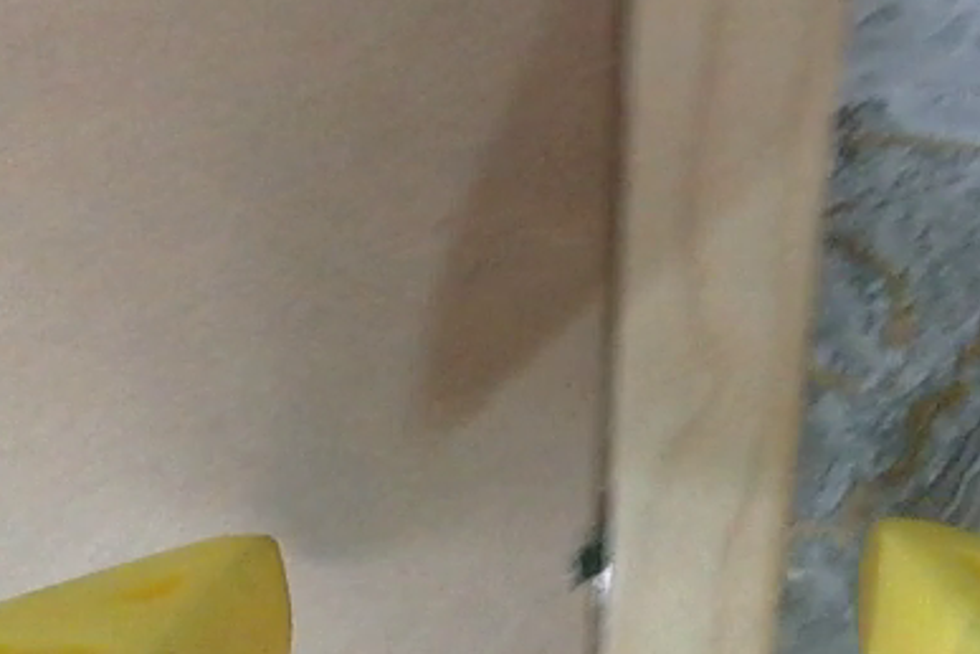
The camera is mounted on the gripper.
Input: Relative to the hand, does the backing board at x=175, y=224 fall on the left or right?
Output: left
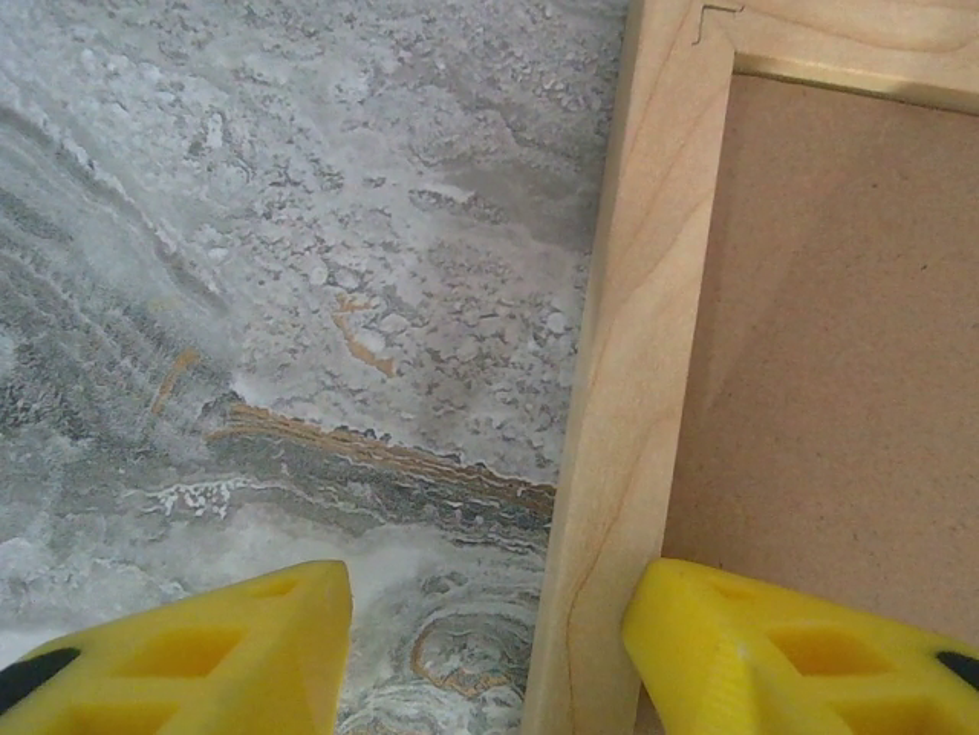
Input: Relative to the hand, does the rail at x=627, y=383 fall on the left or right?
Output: right
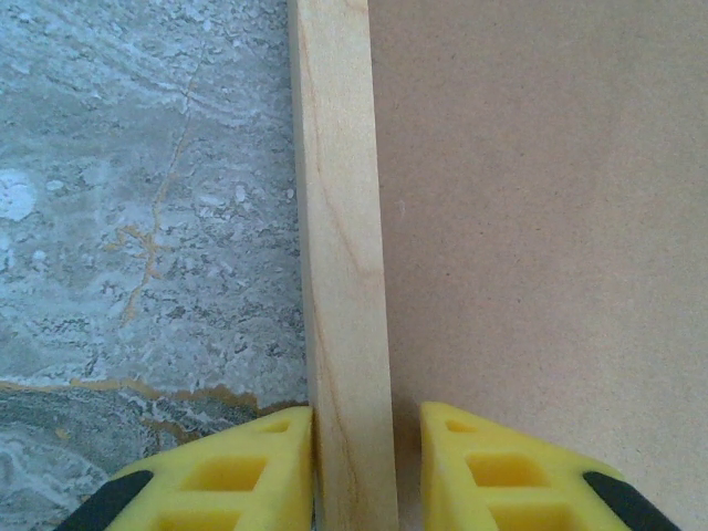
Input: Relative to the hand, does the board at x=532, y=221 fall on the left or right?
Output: right
